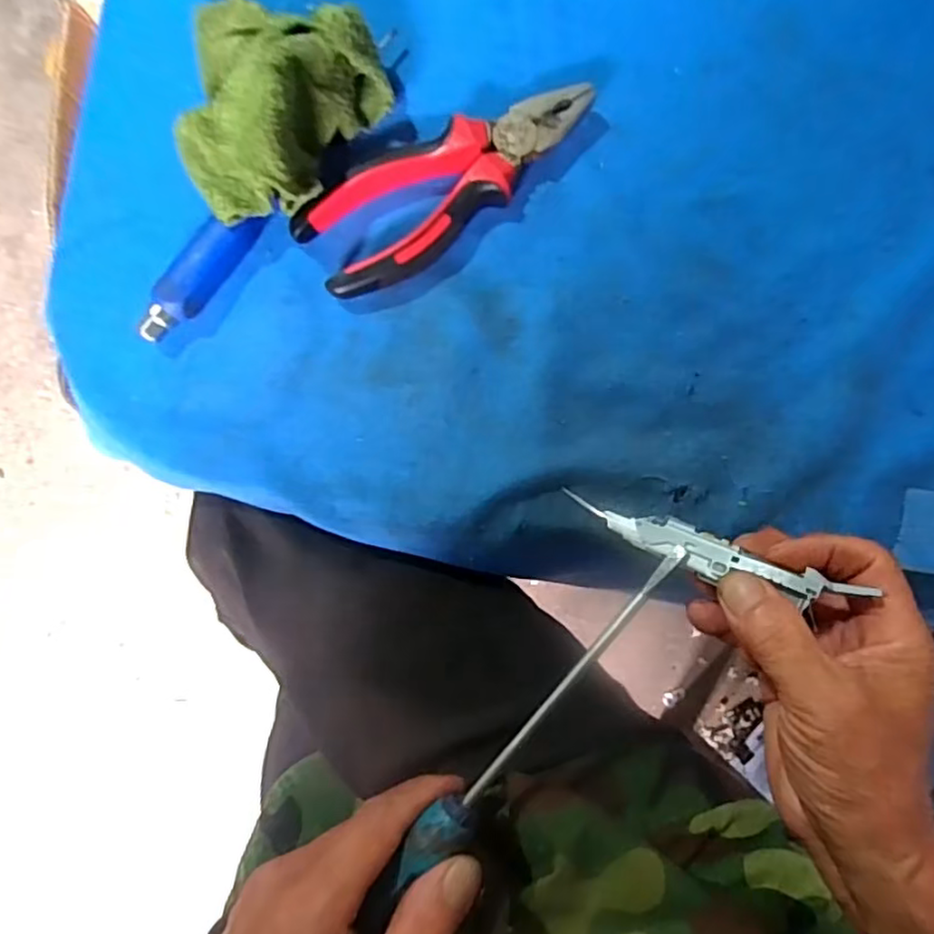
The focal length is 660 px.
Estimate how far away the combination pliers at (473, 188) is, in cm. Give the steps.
Edges: (327, 280), (577, 125)
True span across the line of sight ≈ 14.5 cm
Span in pixels = √((577 − 327)² + (280 − 125)²) = 294 px
Depth = focal length × true span ÷ span in pixels = 660 × 14.5 ÷ 294 = 32.6 cm
